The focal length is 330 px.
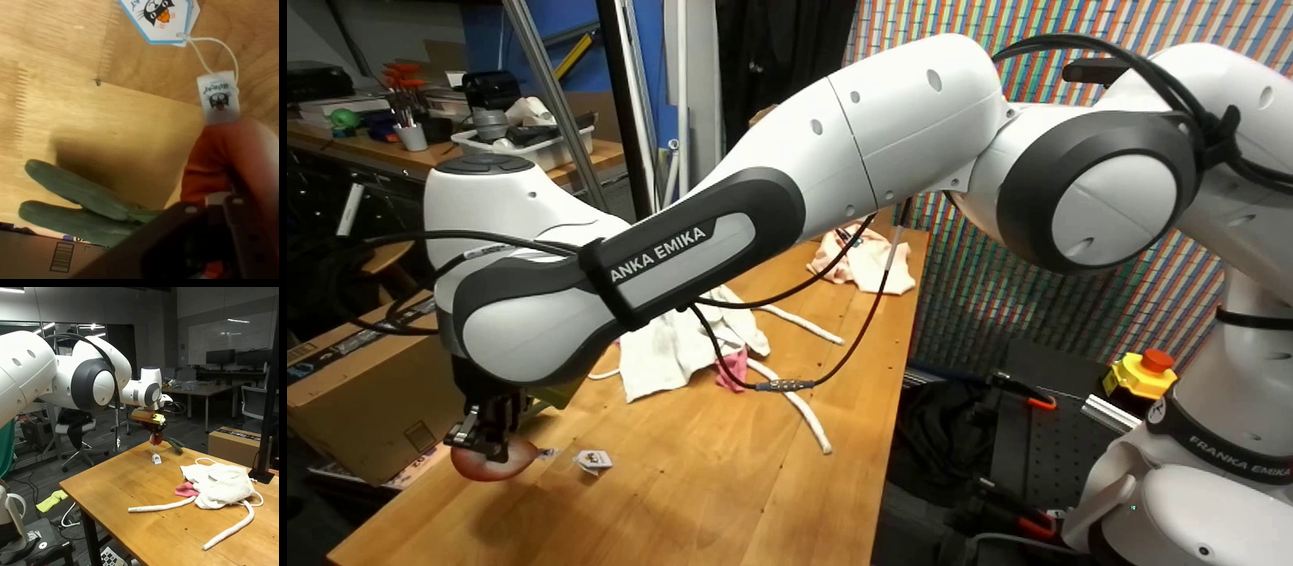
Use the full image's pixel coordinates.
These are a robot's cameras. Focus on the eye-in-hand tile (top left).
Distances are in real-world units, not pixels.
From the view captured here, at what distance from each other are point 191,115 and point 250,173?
11.9cm

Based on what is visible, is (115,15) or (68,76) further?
(68,76)

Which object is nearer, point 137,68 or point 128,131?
point 137,68

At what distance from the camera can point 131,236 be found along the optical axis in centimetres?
10.8

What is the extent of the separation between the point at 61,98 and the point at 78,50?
37 mm

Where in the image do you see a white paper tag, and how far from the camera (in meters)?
(157, 12), 0.207 meters

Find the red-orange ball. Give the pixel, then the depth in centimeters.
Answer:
(236, 154), 14.1 centimeters

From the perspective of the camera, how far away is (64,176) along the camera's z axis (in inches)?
9.28

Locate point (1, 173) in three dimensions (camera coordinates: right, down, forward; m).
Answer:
(-0.105, 0.027, 0.278)

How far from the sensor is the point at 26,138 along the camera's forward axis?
10.24 inches

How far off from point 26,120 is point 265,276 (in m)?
0.21

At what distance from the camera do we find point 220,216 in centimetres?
12.0

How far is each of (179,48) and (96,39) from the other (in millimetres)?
54

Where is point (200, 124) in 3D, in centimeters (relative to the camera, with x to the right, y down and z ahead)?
(4.7, -1.2, 25.2)

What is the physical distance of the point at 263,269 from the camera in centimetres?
7.9

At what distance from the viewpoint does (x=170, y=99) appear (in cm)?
24.1

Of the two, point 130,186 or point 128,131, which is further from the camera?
point 130,186

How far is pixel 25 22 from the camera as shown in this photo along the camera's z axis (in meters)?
0.22

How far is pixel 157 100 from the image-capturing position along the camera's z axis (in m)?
0.24
